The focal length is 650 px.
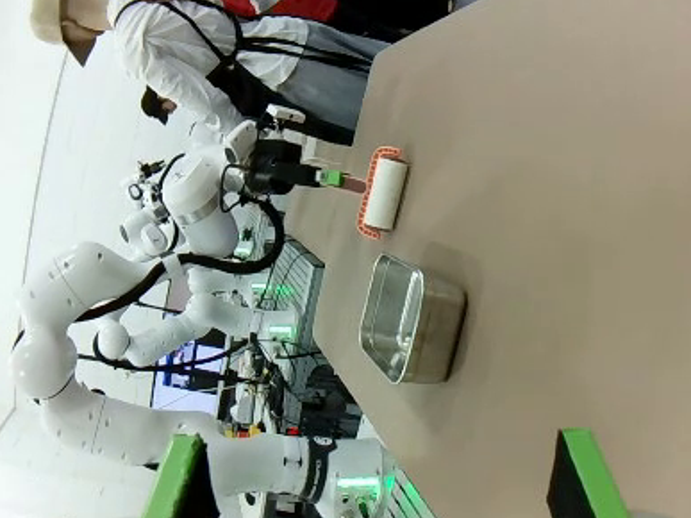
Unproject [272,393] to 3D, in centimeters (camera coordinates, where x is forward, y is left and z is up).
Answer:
(238.4, 27.8, -50.4)

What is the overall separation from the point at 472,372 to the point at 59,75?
14.577 ft

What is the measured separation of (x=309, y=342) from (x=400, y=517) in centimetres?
115.1

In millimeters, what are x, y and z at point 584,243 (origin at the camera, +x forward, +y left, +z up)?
(493, -191, 13)

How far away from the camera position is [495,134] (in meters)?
0.686

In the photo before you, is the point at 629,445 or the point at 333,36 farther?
the point at 333,36

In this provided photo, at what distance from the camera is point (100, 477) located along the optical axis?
13.275ft

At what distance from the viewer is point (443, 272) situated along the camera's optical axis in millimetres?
753

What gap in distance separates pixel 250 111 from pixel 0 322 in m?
3.707

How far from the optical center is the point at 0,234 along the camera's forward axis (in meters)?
4.298

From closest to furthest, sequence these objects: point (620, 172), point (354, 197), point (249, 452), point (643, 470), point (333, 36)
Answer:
point (643, 470) → point (620, 172) → point (249, 452) → point (354, 197) → point (333, 36)

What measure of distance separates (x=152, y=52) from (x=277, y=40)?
32.8 cm

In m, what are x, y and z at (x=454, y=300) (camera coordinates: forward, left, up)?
(0.667, -0.113, -0.044)

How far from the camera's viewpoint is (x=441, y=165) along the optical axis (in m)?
0.819

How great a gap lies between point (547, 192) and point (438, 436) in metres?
0.288

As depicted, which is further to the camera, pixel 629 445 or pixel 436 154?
pixel 436 154

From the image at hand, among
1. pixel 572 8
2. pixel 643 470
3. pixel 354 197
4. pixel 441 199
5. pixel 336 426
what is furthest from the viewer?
pixel 336 426

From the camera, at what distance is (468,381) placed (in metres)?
0.636

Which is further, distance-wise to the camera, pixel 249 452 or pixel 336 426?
pixel 336 426

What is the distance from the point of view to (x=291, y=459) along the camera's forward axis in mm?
1127

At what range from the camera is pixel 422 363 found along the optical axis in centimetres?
65.9

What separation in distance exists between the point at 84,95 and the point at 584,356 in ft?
14.850

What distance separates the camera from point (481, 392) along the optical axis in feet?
2.001
